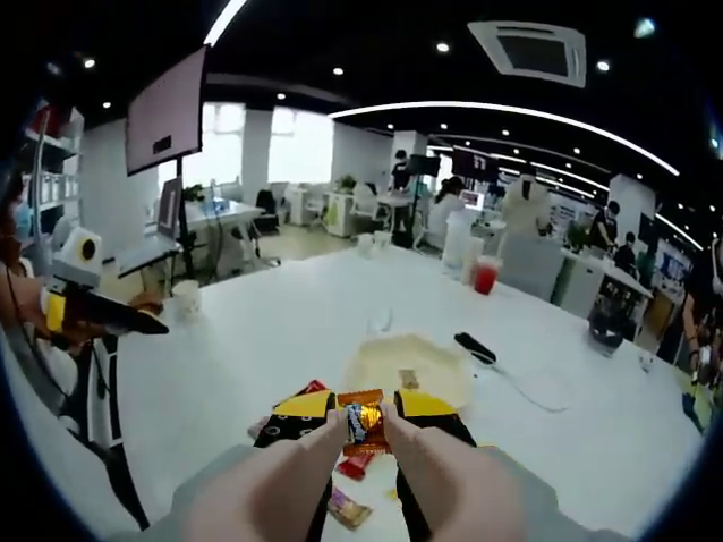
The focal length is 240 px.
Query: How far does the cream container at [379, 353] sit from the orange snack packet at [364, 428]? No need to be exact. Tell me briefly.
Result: Around 0.4 m.
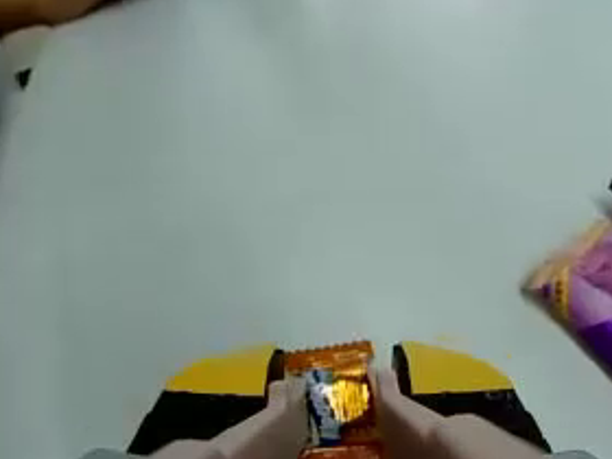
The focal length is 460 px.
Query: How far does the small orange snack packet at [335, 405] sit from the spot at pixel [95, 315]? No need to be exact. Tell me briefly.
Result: Around 0.1 m.
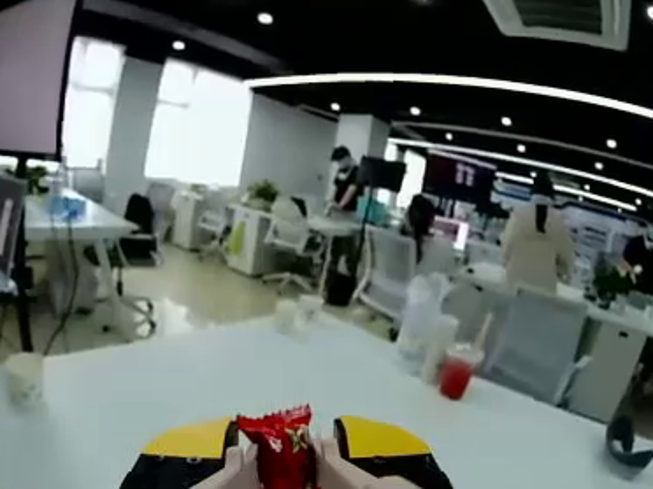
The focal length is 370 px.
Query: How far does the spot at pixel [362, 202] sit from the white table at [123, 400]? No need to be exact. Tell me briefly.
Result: Around 3.9 m.
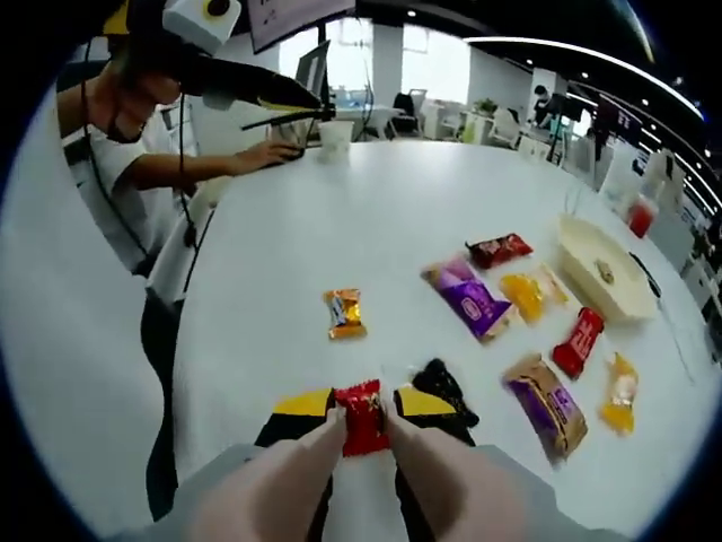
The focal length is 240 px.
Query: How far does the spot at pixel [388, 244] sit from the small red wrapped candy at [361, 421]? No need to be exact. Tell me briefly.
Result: Around 0.2 m.
